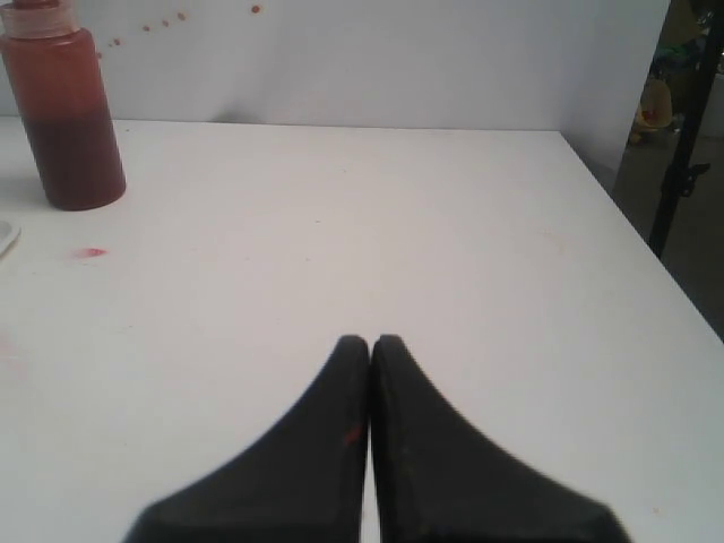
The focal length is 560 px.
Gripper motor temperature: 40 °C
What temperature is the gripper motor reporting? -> The gripper motor is reporting 40 °C.
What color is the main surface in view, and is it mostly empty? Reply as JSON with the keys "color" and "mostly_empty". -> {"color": "white", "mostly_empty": true}
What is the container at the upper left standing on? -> It is standing on the white surface.
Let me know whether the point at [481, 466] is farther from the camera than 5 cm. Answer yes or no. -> yes
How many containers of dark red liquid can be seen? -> There is one container of dark red liquid.
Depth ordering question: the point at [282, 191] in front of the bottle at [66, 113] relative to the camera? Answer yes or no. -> no
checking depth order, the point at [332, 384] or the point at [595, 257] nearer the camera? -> the point at [332, 384]
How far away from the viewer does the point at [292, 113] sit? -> 69.7 cm
